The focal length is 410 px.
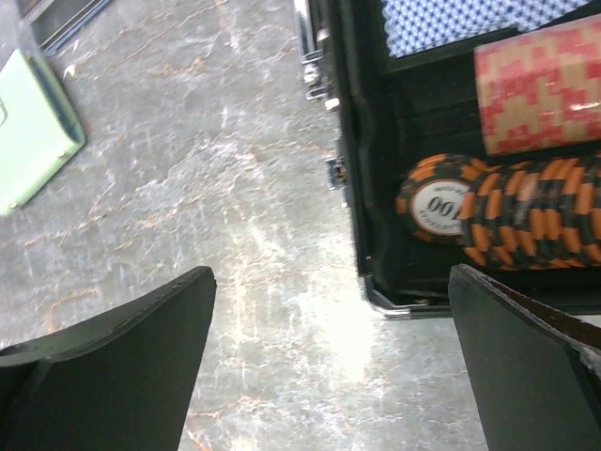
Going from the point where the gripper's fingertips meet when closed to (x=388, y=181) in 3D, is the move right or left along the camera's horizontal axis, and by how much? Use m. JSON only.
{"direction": "right", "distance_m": 0.024}

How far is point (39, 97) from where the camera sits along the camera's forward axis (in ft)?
0.951

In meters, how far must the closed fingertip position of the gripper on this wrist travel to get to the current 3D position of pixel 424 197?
0.048

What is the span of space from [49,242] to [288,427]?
0.770 ft

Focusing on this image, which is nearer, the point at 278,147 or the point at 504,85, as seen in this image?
the point at 504,85

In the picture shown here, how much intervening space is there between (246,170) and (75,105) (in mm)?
156

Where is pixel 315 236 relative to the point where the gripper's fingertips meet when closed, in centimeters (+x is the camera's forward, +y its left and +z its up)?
(6.5, 0.4, 1.2)

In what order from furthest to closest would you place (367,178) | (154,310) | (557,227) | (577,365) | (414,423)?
(414,423)
(367,178)
(557,227)
(154,310)
(577,365)

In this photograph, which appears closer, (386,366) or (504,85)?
(504,85)

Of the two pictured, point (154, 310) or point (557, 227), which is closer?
point (154, 310)

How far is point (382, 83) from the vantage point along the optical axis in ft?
0.544

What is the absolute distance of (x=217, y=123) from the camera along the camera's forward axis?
0.240 meters

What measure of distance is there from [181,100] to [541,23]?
195mm

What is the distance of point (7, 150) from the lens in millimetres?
313

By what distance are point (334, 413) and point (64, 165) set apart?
0.260 meters

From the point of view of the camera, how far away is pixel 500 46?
0.418ft

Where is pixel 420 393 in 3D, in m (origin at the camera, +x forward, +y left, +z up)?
(0.192, -0.059, -0.082)

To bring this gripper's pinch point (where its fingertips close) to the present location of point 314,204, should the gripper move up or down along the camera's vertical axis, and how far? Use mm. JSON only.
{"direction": "up", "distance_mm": 29}

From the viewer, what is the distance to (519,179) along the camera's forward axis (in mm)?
132

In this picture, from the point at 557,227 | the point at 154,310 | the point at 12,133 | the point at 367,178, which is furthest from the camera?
the point at 12,133

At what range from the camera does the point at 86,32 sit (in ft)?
0.949

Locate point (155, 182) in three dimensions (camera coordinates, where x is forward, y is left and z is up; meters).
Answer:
(0.269, 0.092, 0.027)

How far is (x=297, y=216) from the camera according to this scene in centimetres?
21.9

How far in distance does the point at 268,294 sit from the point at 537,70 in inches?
6.67

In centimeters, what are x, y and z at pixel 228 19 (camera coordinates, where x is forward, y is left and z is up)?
(23.0, 4.0, 11.5)

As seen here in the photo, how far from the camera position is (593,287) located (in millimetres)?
132

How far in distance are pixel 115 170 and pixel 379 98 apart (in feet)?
0.656
